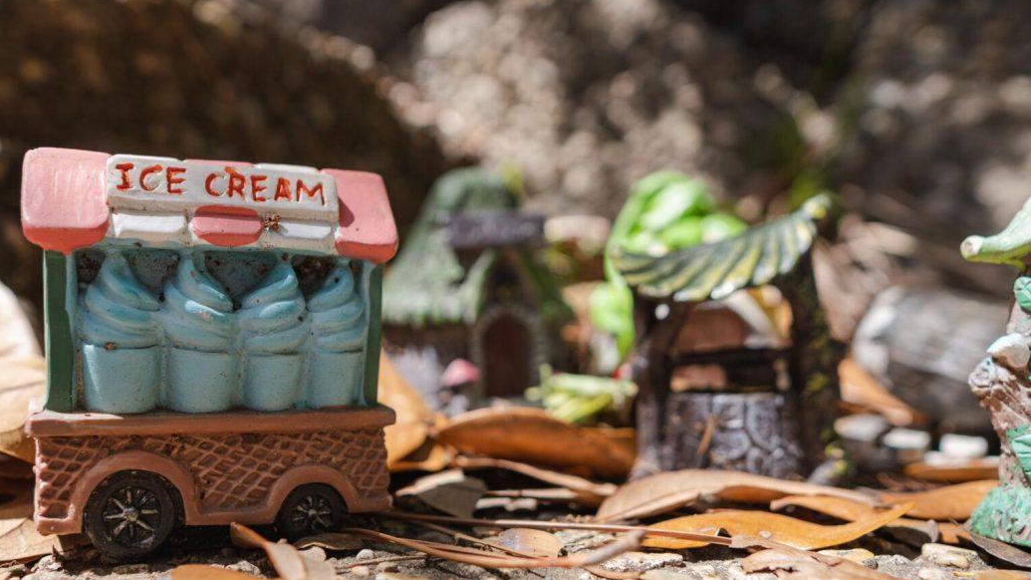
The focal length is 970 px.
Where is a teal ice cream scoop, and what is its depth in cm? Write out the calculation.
Location: (196, 311)
Edges: (180, 260), (211, 351)
Size in the image = √((211 - 180)² + (351 - 260)²) = 96 px
Real size ≈ 1.5 cm
Distance from the camera = focal length × real size / size in the image = 970 × 1.5 / 96 = 15.2 cm
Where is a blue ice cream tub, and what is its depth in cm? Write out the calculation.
Location: (121, 379)
Edges: (82, 372), (158, 385)
Size in the image = √((158 - 82)² + (385 - 372)²) = 77 px
Real size ≈ 1.2 cm
Distance from the camera = focal length × real size / size in the image = 970 × 1.2 / 77 = 15.1 cm
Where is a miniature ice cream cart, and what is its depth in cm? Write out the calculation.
Location: (205, 345)
Edges: (194, 162), (216, 521)
Size in the image = √((216 - 194)² + (521 - 162)²) = 360 px
Real size ≈ 5.8 cm
Distance from the camera = focal length × real size / size in the image = 970 × 5.8 / 360 = 15.6 cm
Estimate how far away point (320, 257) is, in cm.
16.8
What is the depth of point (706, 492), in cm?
17.2
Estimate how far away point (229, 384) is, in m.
0.160
